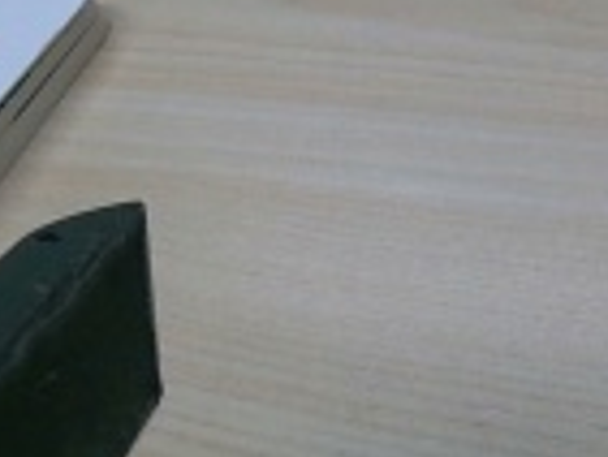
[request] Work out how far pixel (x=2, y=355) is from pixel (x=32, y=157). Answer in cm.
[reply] 15.5 cm
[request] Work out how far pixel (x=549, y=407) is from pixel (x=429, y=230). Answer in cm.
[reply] 4.1 cm
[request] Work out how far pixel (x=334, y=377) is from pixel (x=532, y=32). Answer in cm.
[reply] 8.2 cm
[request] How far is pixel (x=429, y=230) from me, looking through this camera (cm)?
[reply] Estimated at 16.9 cm.
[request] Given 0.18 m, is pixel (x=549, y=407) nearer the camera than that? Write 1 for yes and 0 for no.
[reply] 1
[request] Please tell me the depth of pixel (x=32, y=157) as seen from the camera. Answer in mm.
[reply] Pixel (x=32, y=157) sits about 221 mm away.
